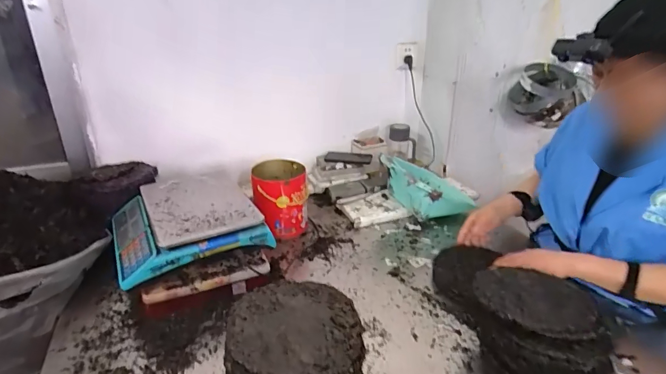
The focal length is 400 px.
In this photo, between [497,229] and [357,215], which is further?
[357,215]

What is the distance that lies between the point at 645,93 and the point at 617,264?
340 millimetres

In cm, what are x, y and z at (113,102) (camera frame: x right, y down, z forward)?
(-72.0, -27.8, 128.5)

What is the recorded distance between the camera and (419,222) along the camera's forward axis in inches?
47.46

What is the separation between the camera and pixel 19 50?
114.4cm

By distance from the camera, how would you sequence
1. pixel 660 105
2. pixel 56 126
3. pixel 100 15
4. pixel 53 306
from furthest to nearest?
pixel 56 126
pixel 100 15
pixel 53 306
pixel 660 105

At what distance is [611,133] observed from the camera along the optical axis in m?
0.836

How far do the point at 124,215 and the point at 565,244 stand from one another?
3.641 feet

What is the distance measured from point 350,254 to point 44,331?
70.9 cm

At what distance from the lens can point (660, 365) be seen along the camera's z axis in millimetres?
727

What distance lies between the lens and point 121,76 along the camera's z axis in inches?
48.43

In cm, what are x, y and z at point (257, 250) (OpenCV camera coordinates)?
(-18.3, 15.4, 95.8)

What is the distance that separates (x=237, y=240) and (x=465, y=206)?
699 mm

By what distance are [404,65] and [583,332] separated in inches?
39.02

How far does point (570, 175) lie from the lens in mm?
920

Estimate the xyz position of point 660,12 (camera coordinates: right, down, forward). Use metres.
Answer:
(0.551, -0.293, 0.665)

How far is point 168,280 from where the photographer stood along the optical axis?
87.3cm

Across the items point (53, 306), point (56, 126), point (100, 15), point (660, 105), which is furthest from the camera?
point (56, 126)

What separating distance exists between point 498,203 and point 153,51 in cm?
104.6

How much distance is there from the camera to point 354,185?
4.448 feet

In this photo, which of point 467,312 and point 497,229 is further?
point 497,229

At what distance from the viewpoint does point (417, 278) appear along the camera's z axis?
966 mm
